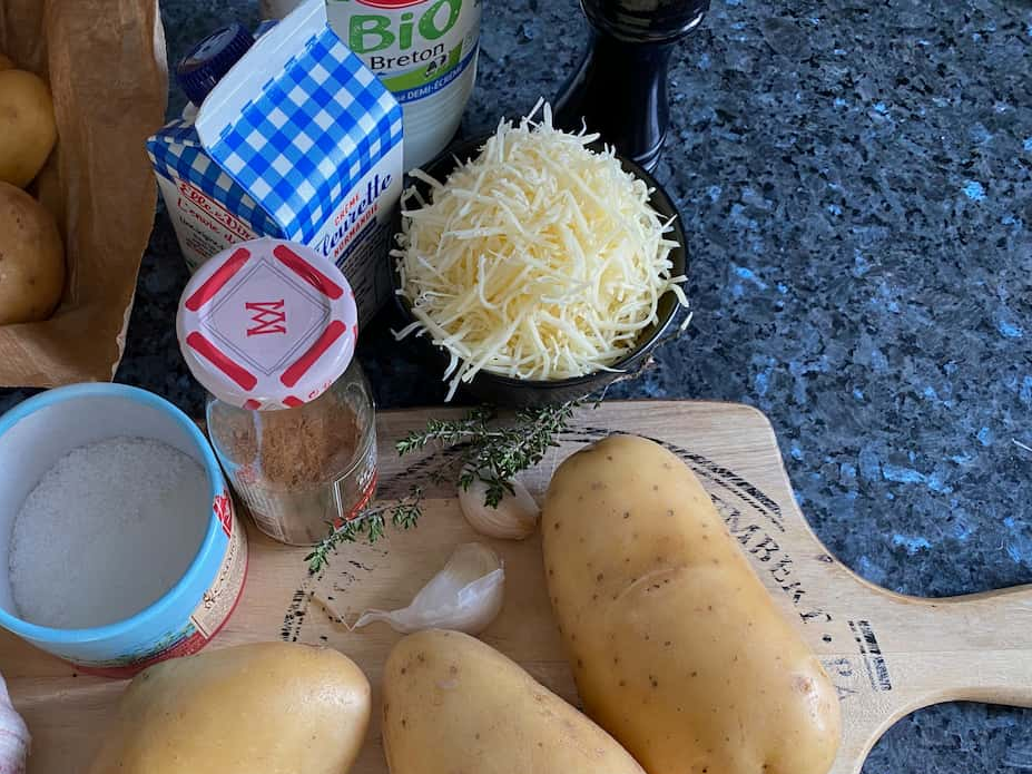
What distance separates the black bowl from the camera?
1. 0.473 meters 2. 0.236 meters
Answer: 1. 0.473 meters
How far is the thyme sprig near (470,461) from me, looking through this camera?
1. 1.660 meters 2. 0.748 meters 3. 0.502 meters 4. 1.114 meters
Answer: 3. 0.502 meters
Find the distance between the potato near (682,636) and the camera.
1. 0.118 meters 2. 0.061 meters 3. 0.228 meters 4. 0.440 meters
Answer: 4. 0.440 meters
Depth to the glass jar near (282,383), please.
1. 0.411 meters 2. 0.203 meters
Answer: 1. 0.411 meters
